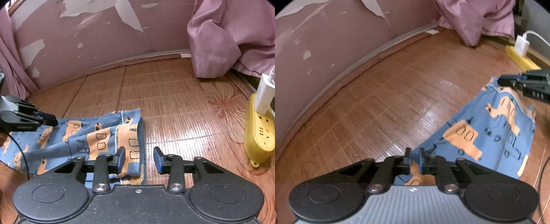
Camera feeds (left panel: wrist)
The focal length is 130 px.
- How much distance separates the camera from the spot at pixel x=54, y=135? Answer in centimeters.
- It's 25.4cm away.
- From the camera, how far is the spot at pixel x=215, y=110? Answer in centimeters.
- 22.5cm from the camera.
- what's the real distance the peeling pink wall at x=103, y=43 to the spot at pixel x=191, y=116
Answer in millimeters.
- I'd say 472mm.
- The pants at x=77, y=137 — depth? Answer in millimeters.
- Roughly 213mm from the viewpoint.
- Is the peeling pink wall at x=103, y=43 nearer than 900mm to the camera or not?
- Yes
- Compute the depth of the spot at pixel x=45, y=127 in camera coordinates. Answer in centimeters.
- Its depth is about 28.4cm.
